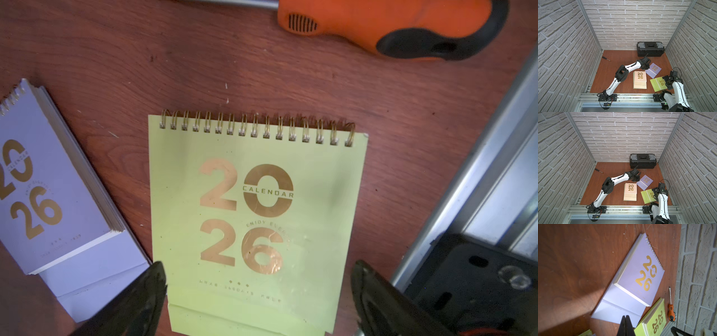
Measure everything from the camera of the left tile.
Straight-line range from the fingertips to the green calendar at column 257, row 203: 48 mm.
